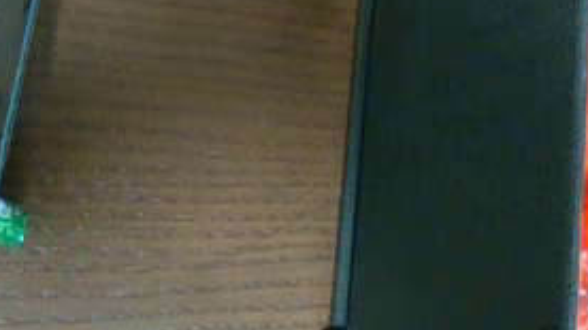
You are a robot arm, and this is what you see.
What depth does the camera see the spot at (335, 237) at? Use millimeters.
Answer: 175 mm.
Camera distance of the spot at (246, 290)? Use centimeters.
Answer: Around 16.8 cm.
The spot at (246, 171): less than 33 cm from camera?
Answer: yes
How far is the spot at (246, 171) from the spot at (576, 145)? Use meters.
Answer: Looks like 0.088 m.
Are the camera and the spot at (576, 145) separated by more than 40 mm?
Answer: yes
